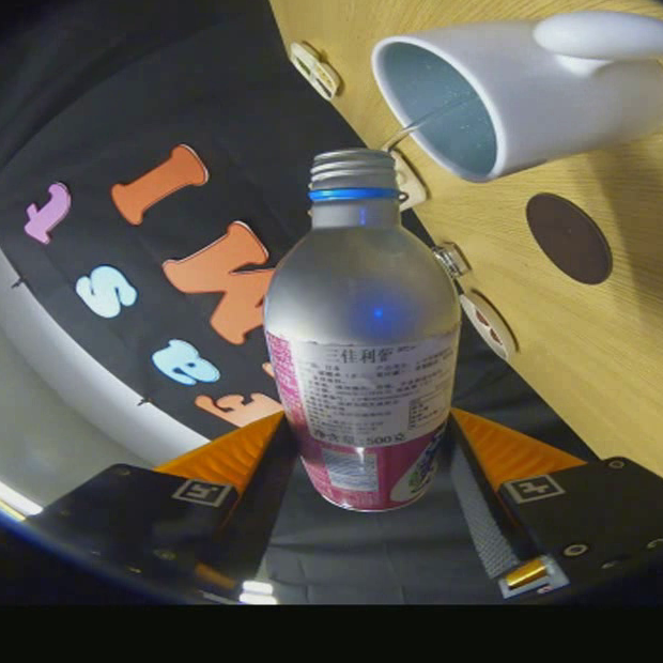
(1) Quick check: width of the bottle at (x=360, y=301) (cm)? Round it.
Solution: 6 cm
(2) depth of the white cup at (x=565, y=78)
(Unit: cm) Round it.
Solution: 6 cm
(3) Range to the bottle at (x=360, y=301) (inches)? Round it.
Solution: 4 in
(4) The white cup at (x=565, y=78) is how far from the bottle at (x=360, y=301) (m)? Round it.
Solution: 0.09 m
